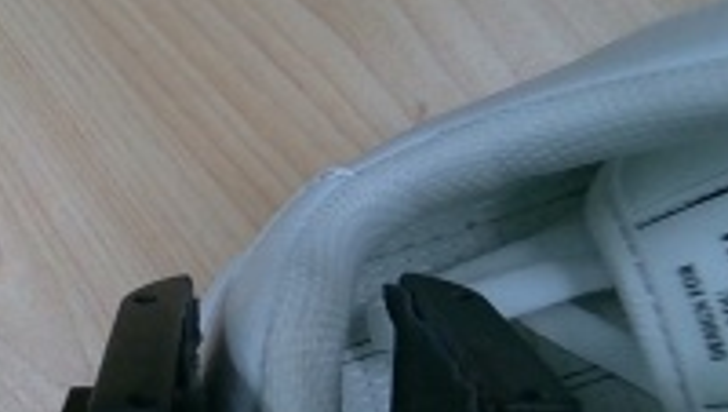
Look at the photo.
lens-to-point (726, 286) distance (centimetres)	13.4
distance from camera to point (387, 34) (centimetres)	19.6
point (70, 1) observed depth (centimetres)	18.9
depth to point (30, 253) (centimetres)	18.0
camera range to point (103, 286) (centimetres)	18.1
